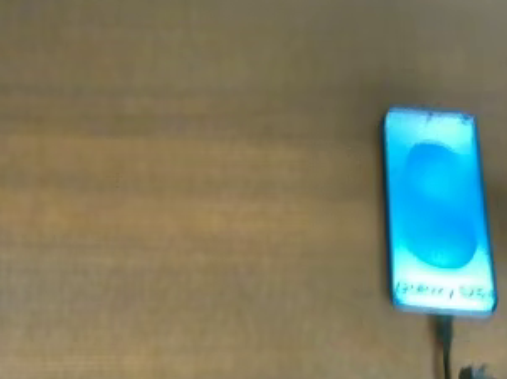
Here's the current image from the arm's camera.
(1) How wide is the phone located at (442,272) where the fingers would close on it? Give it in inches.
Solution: Something like 2.9in.
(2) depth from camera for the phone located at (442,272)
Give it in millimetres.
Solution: I'd say 381mm.
